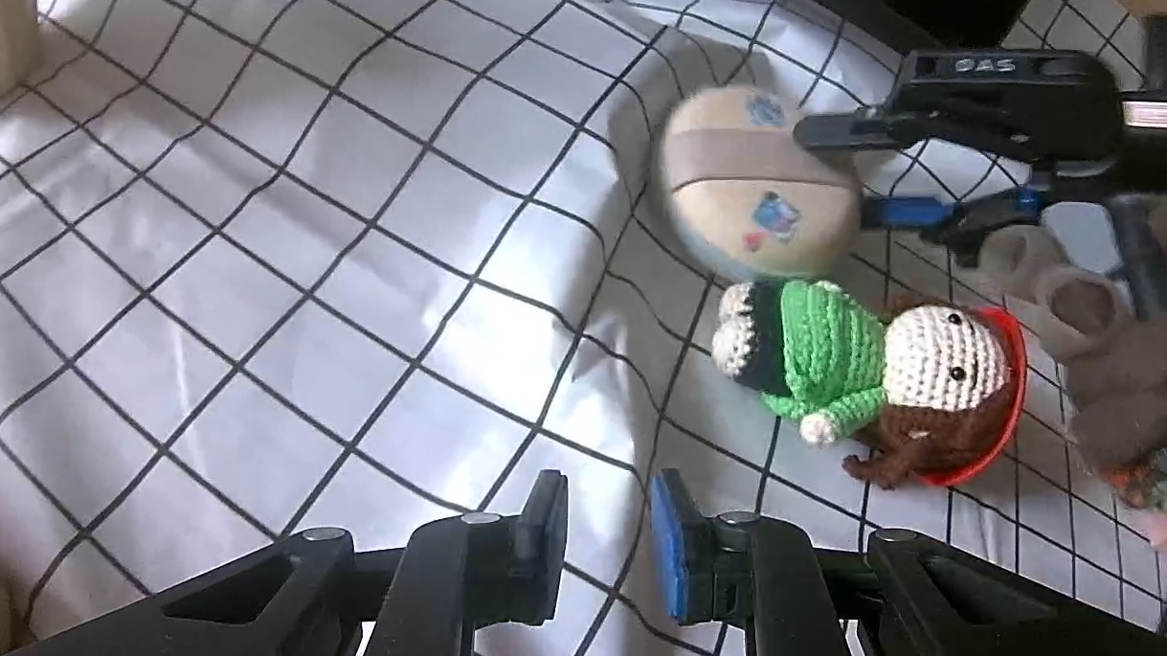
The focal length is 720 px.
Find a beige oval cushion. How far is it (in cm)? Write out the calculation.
Pixel: (758, 190)
Endpoints: (659, 185), (858, 179)
Size in the image = √((858 − 659)² + (185 − 179)²) = 199 px
Actual size ≈ 8.7 cm
Distance from the camera = focal length × actual size / size in the image = 720 × 8.7 / 199 = 31.5 cm
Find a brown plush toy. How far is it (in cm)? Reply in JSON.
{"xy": [1122, 372], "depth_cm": 19.8}
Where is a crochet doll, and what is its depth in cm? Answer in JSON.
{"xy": [844, 352], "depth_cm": 26.0}
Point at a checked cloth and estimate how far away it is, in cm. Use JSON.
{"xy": [270, 161], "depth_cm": 25.9}
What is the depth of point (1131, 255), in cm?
20.9
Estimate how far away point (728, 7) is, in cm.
41.9
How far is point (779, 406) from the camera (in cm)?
27.2
